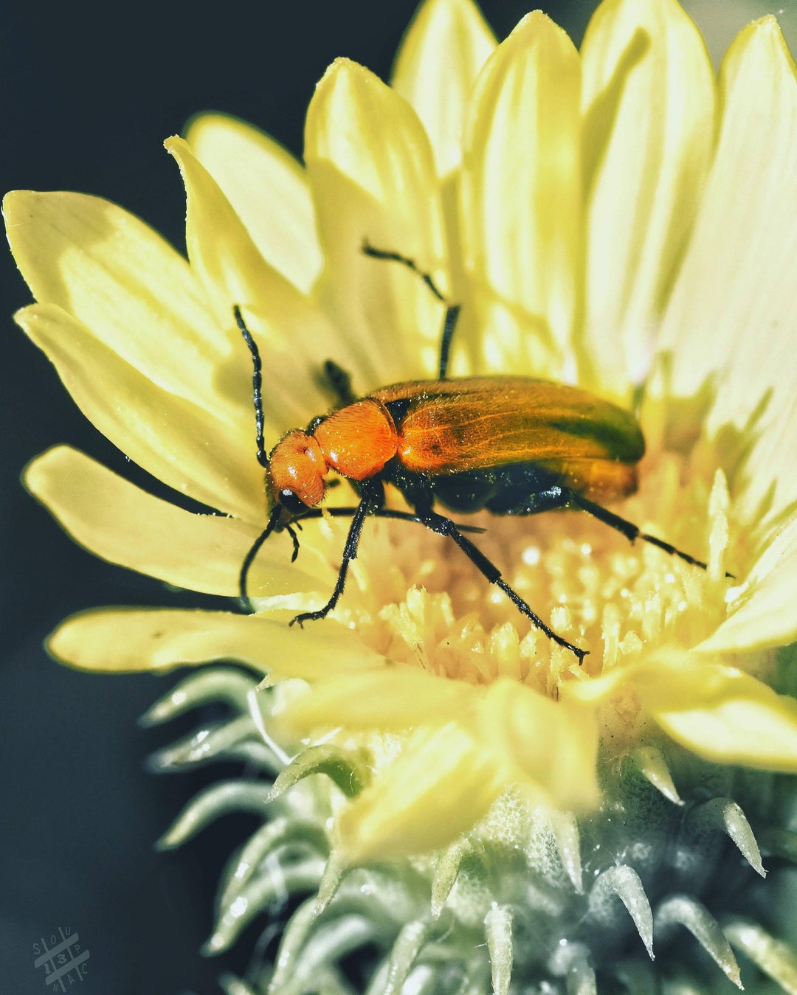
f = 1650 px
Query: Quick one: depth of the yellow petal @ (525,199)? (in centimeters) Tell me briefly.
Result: Depth: 5.2 centimetres.
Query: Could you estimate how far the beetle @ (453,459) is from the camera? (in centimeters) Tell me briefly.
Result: 5.0 centimetres, roughly.
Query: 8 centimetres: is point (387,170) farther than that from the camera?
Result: no
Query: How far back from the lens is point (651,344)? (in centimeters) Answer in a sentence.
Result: I'd say 5.4 centimetres.
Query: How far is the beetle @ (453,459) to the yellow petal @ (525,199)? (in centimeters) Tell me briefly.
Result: Looks like 0.9 centimetres.
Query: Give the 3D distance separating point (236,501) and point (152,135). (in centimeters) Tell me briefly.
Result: ~1.5 centimetres
